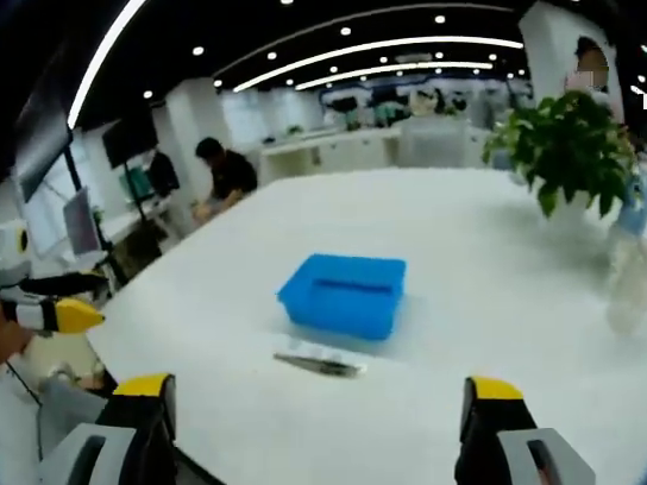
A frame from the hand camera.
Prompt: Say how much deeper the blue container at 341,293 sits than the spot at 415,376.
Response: 15.5 centimeters

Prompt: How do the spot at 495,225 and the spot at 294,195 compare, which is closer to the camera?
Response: The spot at 495,225

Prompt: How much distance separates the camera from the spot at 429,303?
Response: 35.3 centimeters

